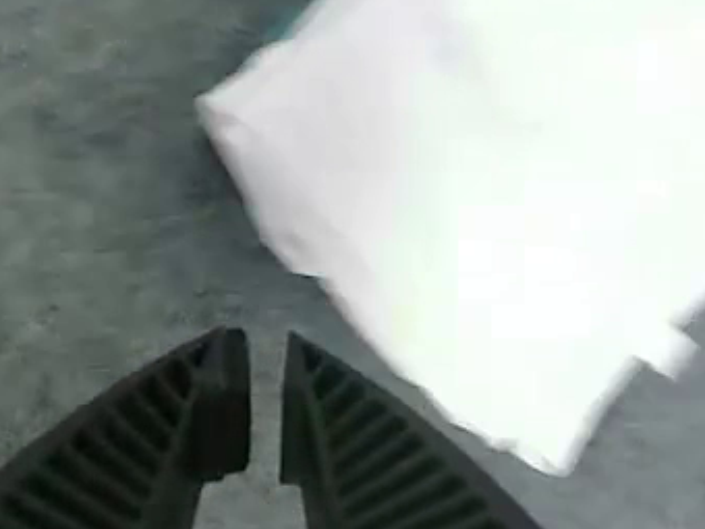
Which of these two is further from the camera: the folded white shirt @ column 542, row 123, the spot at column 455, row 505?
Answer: The folded white shirt @ column 542, row 123 is more distant.
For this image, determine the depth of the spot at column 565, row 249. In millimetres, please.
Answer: I'd say 277 mm.
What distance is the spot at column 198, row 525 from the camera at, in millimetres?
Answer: The spot at column 198, row 525 sits about 267 mm away.
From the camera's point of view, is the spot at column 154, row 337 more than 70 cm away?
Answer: no
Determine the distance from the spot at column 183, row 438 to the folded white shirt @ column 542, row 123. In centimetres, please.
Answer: Roughly 19.2 cm in a straight line.
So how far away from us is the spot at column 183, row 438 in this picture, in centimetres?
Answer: Its depth is about 11.1 cm.
